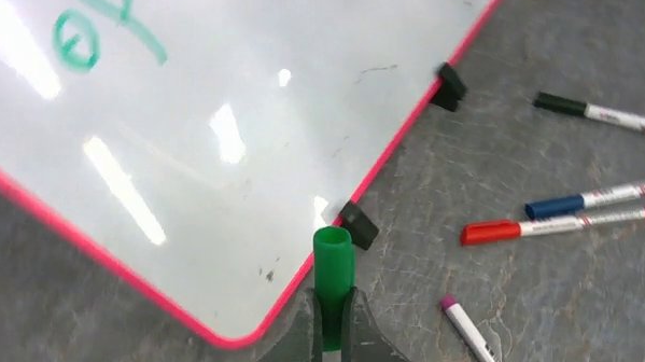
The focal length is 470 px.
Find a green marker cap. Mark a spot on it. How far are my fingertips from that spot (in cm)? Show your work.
Where the fingertips would meet: pixel (335, 301), depth ≈ 14.9 cm
Green marker cap: pixel (333, 268), depth ≈ 13.4 cm
Forward = object depth - fingertip depth = 13.4 - 14.9 = -1.5 cm
Right of the fingertips ≈ 0.0 cm
Down from the fingertips ≈ -1.1 cm
Distance = sqrt(forward^2 + right^2 + down^2) = sqrt((-1.5)^2 + 0.0^2 + (-1.1)^2) = 1.9 cm
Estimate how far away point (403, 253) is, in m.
0.334
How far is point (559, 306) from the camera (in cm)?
31.4
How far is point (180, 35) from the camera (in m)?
0.258
